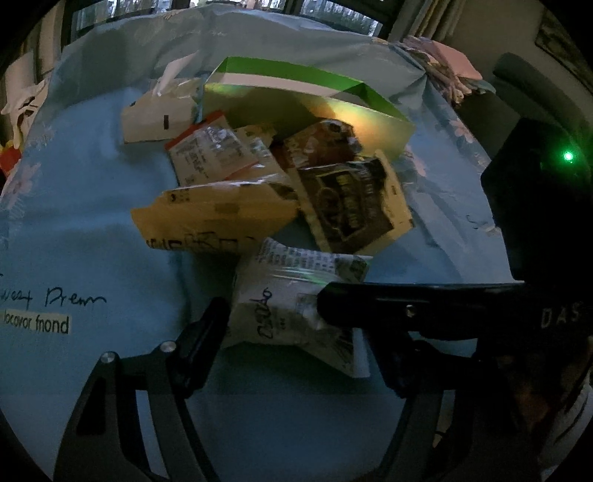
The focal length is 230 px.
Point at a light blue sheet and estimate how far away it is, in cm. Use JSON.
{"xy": [274, 414], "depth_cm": 9.6}
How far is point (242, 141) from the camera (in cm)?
18.4
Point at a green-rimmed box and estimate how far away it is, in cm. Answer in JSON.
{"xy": [287, 96], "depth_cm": 19.7}
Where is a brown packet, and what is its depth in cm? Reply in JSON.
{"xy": [353, 204], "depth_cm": 17.7}
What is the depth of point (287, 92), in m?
0.194
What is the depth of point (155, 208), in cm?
8.5
